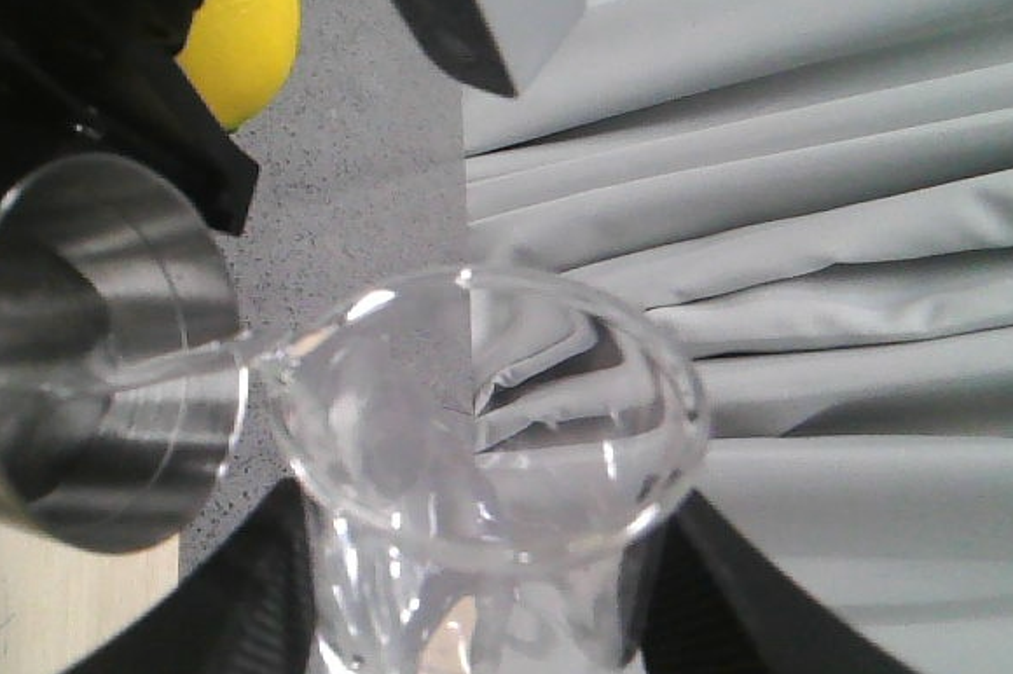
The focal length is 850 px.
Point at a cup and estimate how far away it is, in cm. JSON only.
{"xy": [95, 268], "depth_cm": 13.3}
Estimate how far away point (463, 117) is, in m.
0.69
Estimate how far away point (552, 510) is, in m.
0.12
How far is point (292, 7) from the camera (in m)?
0.30
